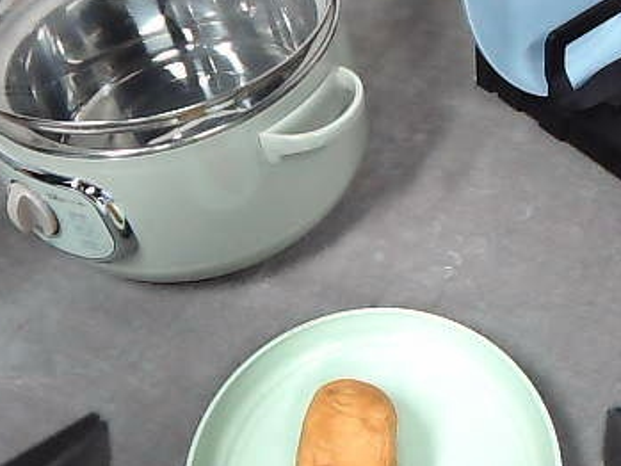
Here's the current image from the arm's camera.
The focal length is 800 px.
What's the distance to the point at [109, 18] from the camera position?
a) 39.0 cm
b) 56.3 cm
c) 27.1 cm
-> b)
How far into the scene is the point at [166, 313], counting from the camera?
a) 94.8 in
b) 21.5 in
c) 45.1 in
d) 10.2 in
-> b)
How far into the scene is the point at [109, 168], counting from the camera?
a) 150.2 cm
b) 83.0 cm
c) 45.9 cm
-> c)
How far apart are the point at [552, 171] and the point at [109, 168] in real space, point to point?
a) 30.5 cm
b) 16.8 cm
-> a)
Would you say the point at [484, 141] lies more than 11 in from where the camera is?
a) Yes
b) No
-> a)
